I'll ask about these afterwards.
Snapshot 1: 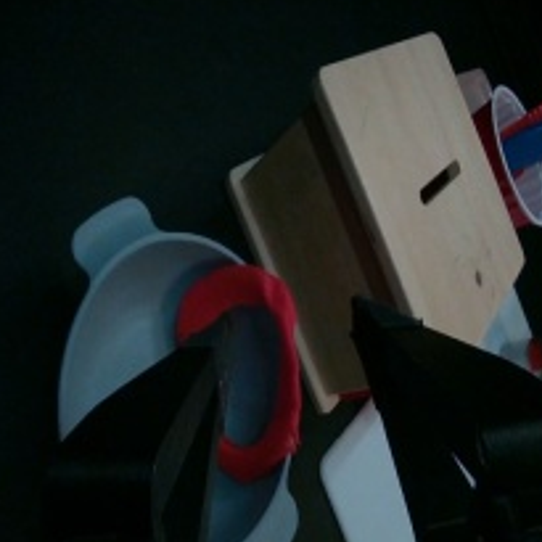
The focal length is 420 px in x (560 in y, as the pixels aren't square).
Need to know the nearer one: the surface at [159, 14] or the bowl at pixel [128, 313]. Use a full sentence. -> Of the surface at [159, 14] and the bowl at pixel [128, 313], the lower depth value goes to the bowl at pixel [128, 313].
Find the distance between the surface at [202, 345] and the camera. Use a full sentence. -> The estimated depth of the surface at [202, 345] from the camera is 116 mm.
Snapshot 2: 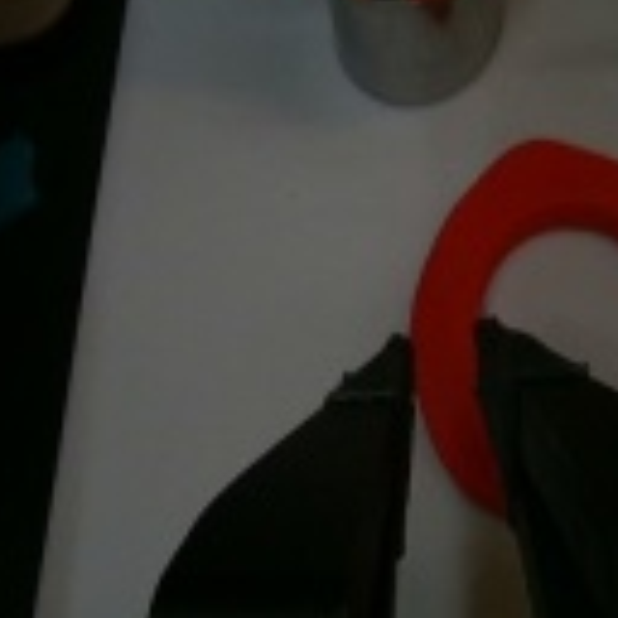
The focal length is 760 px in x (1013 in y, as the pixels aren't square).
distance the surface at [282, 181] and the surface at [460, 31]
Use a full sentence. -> The distance separating the surface at [282, 181] and the surface at [460, 31] is roughly 62 mm.
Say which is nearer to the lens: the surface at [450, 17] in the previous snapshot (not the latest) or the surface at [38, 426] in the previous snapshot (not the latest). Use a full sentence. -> Between the surface at [450, 17] in the previous snapshot (not the latest) and the surface at [38, 426] in the previous snapshot (not the latest), the one more in the foreground is the surface at [38, 426] in the previous snapshot (not the latest).
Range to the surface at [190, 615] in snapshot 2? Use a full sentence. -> In camera coordinates, the surface at [190, 615] in snapshot 2 has a depth of 75 mm.
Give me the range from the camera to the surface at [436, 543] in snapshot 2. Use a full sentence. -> The camera sees the surface at [436, 543] in snapshot 2 at a depth of 180 mm.
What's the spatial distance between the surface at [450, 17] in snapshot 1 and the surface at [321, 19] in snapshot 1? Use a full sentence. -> The straight-line distance between the surface at [450, 17] in snapshot 1 and the surface at [321, 19] in snapshot 1 is 251 mm.
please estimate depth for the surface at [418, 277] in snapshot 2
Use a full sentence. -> Along the camera's viewing axis, the surface at [418, 277] in snapshot 2 is 206 mm out.
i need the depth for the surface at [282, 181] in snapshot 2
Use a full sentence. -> The camera sees the surface at [282, 181] in snapshot 2 at a depth of 228 mm.
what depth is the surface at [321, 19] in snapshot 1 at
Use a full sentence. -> The z-distance from the camera to the surface at [321, 19] in snapshot 1 is 374 mm.
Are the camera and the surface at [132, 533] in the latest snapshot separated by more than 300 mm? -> No
